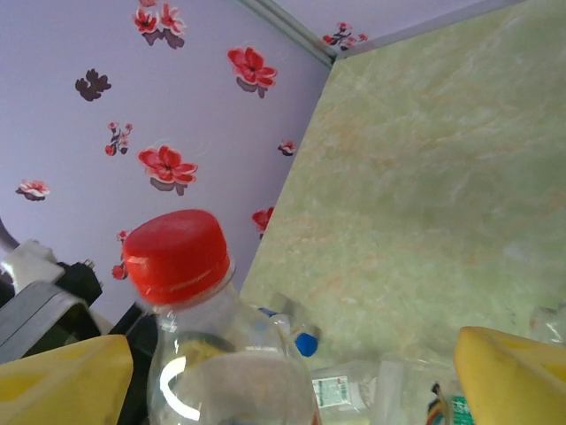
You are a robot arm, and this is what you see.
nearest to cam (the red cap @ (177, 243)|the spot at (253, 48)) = the red cap @ (177, 243)
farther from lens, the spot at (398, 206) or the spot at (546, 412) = the spot at (398, 206)
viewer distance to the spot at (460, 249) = 15 inches
